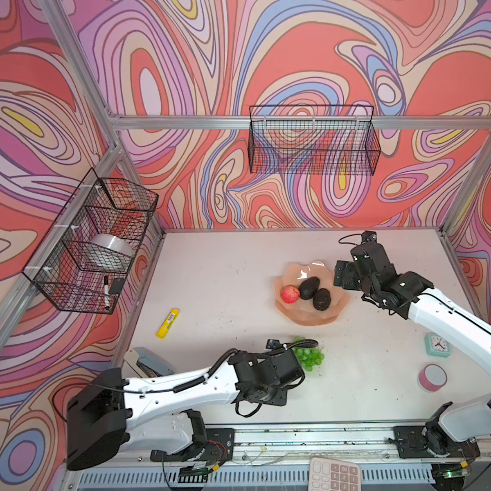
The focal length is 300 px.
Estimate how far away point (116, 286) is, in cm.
74.7
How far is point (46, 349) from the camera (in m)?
0.689
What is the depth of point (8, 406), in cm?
58.8
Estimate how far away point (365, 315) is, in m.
0.976
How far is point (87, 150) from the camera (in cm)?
83.7
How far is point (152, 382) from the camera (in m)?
0.464
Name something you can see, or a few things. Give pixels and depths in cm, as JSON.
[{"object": "silver tape roll in basket", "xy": [117, 248], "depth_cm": 75.5}]
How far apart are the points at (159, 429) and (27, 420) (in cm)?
32.1
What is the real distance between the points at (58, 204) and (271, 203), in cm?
67.6
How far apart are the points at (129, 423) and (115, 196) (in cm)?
79.2
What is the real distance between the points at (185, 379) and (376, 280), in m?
0.393
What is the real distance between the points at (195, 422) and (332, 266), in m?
0.689
